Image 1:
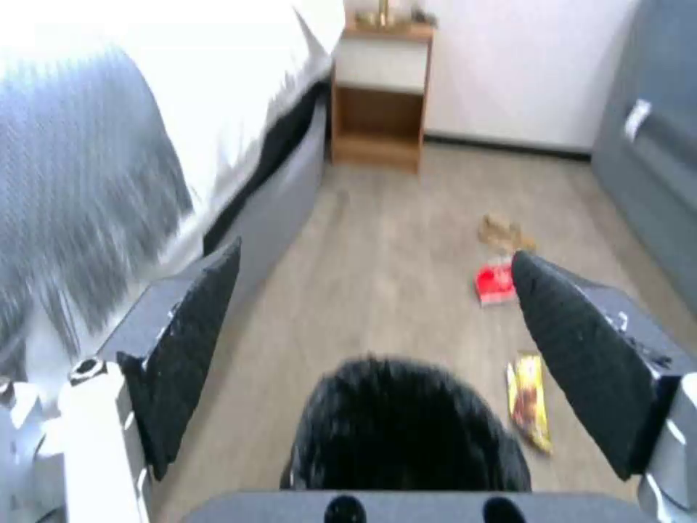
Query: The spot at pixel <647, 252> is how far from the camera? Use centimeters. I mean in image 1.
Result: 120.8 centimetres
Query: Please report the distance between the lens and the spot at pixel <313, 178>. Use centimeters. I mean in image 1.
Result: 129.3 centimetres
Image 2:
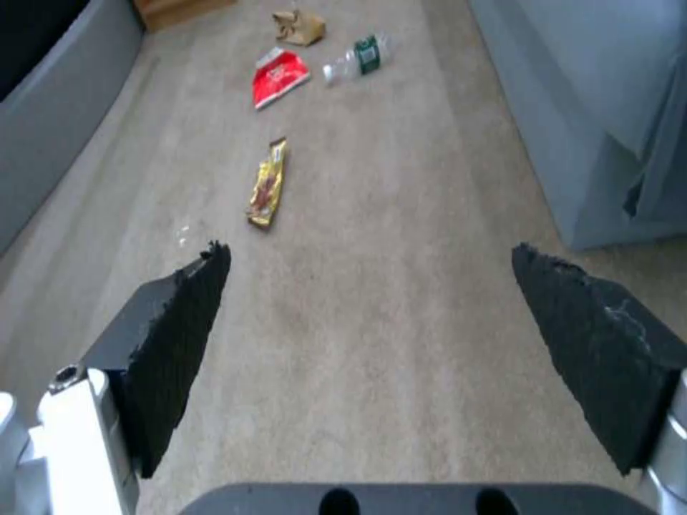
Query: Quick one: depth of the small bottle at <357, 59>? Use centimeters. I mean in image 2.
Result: 89.3 centimetres
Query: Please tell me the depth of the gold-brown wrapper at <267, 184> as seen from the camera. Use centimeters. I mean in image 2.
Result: 77.2 centimetres
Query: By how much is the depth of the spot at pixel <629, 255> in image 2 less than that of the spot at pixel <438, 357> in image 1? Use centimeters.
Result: 35.7 centimetres
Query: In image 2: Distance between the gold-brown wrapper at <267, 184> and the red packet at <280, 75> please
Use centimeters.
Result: 31.2 centimetres
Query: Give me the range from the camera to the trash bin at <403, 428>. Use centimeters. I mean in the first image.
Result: 50.8 centimetres
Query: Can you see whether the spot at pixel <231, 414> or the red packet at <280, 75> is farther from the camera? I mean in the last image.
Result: the red packet at <280, 75>
